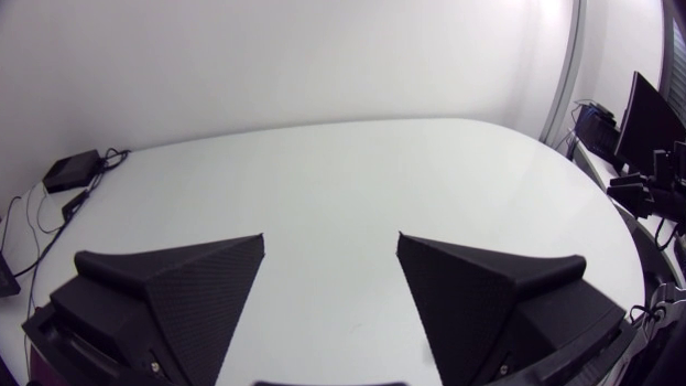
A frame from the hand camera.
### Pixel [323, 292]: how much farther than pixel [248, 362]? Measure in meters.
0.088 m

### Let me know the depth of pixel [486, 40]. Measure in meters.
0.656 m

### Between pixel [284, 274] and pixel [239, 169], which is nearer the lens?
pixel [284, 274]

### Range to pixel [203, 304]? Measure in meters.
0.065 m

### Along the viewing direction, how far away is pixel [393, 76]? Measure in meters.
0.673 m

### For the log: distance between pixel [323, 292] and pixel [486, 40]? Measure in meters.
0.916 m

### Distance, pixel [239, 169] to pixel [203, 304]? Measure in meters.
0.499 m

